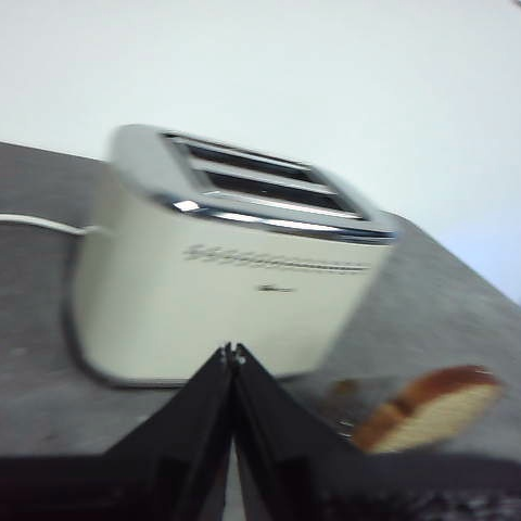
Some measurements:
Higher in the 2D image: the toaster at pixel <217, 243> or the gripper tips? the toaster at pixel <217, 243>
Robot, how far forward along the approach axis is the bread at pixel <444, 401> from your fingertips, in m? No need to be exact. 0.18 metres
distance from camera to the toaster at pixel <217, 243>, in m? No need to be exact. 0.33 metres
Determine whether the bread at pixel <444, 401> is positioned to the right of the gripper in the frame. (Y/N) Y
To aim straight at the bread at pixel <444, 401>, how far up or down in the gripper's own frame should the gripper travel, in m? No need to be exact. down 0.14 metres
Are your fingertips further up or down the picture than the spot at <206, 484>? up
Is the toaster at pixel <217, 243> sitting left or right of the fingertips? left
